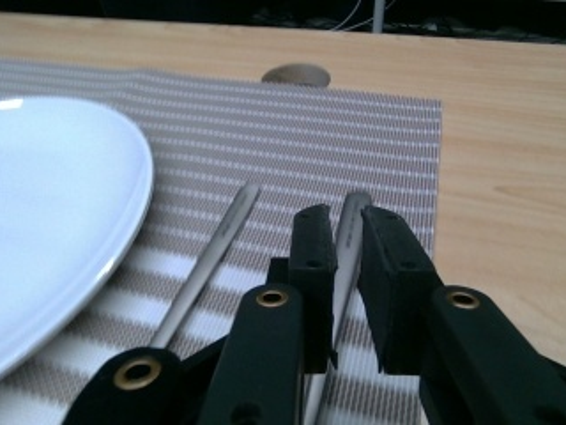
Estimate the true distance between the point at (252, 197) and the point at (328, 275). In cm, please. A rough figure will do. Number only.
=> 13
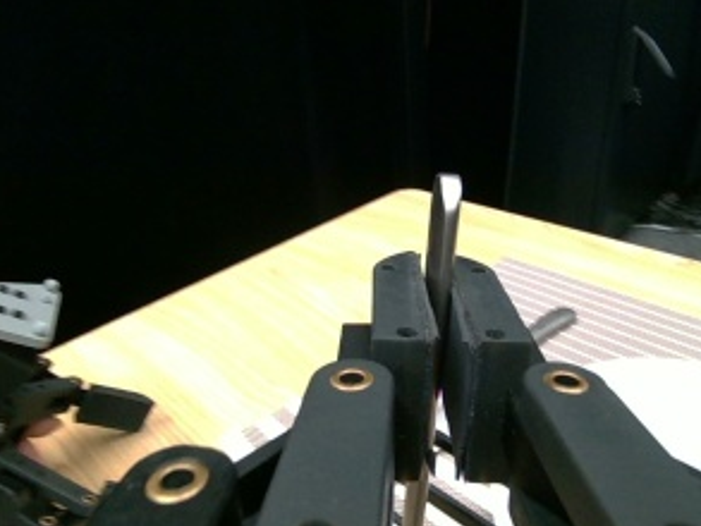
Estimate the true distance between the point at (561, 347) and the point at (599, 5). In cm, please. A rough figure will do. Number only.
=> 122
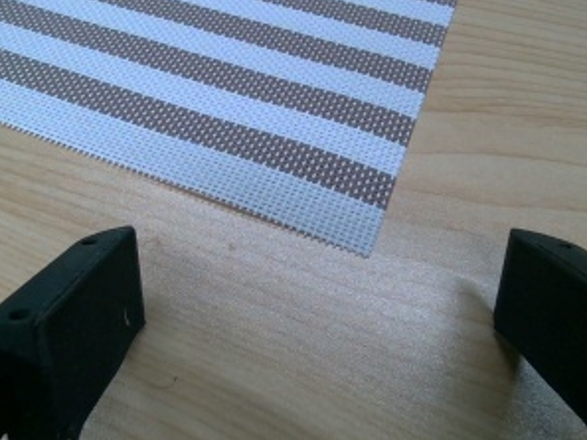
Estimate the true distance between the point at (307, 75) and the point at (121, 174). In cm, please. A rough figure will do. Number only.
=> 7
